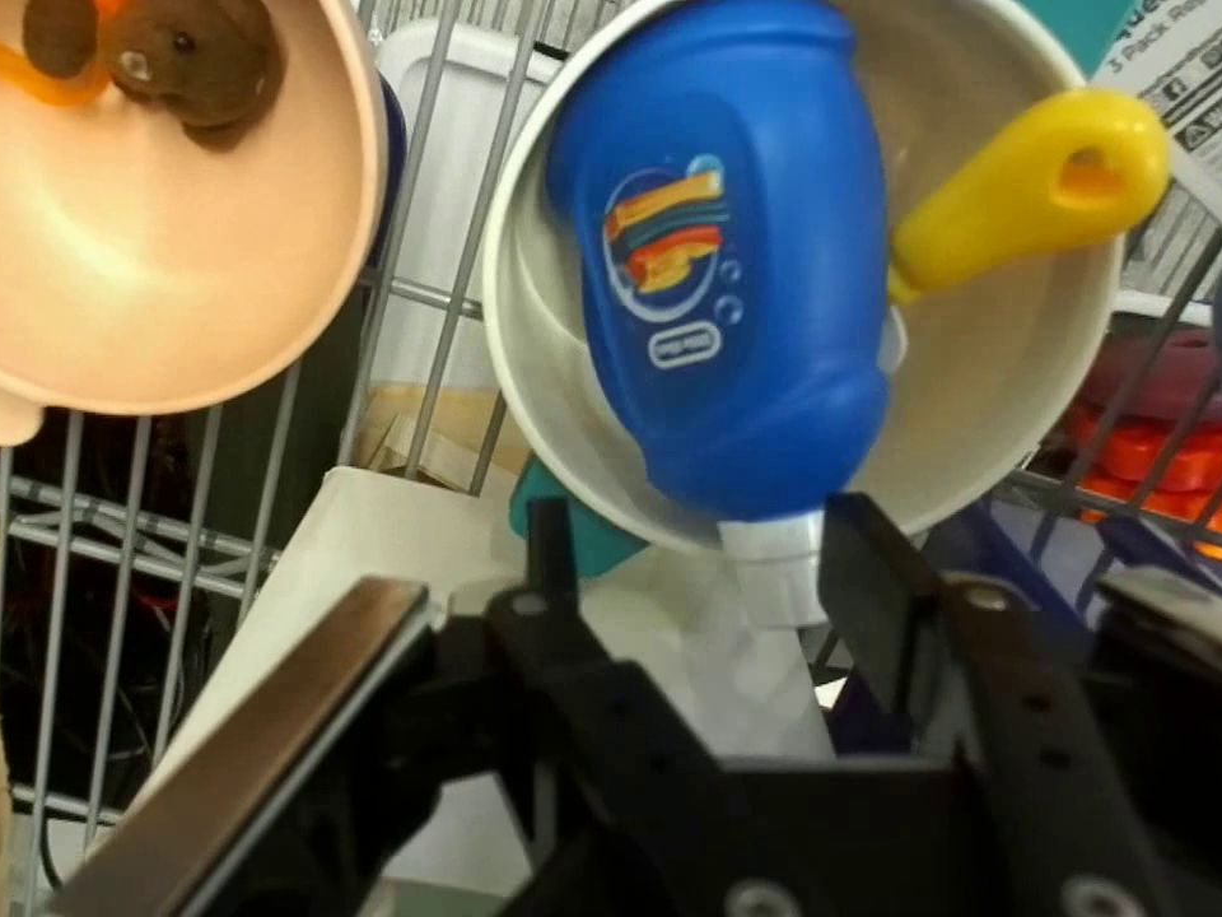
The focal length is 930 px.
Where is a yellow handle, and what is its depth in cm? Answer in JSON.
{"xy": [1060, 182], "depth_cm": 16.4}
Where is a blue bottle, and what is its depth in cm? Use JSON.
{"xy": [716, 161], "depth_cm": 17.6}
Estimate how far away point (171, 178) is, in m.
0.240
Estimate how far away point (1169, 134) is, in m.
0.204
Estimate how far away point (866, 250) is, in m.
0.178
